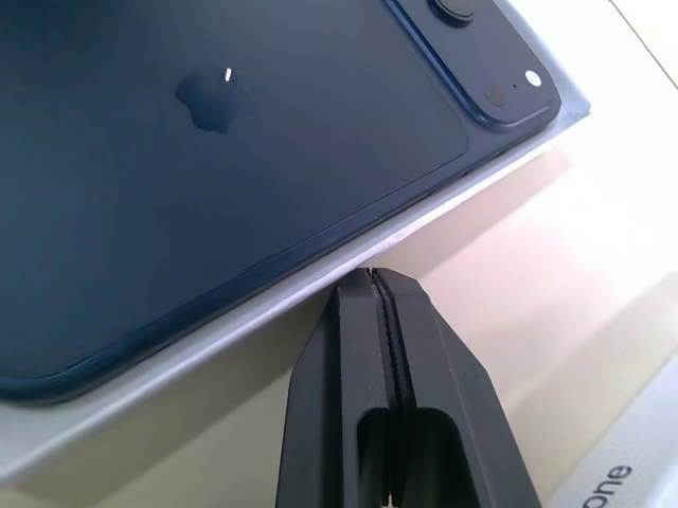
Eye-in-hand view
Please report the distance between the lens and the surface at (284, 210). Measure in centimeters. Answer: Estimated at 8.3 cm.
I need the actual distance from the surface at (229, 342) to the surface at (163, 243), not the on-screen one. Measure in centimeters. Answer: ~2.1 cm
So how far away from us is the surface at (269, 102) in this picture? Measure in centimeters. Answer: Approximately 9.1 cm.
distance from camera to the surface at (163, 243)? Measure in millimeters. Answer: The depth is 74 mm.
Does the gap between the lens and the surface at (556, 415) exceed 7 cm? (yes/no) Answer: Yes
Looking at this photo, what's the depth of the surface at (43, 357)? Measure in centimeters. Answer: The surface at (43, 357) sits about 6.4 cm away.
